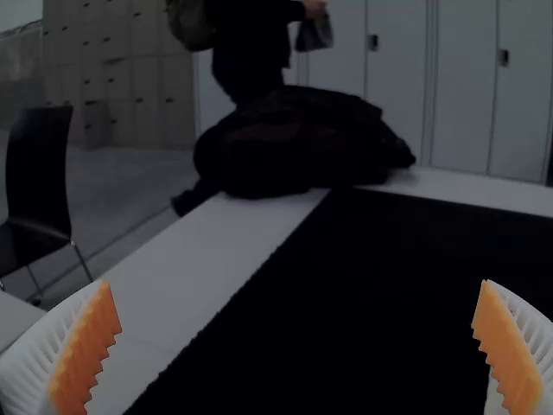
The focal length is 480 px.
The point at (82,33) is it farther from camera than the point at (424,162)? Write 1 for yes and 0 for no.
1
